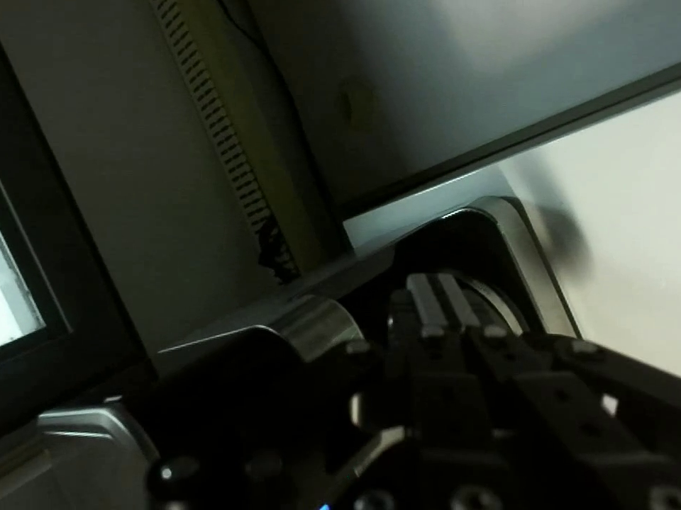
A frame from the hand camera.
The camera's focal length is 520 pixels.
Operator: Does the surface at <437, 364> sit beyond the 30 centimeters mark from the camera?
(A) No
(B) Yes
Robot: (A)
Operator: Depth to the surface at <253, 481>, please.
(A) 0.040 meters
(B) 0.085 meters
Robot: (B)
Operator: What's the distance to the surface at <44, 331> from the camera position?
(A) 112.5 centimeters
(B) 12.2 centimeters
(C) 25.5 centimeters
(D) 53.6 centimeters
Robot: (D)
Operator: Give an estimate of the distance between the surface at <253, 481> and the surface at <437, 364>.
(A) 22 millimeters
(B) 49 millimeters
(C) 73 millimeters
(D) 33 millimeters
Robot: (B)
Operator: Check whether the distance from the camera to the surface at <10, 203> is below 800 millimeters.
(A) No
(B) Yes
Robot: (B)
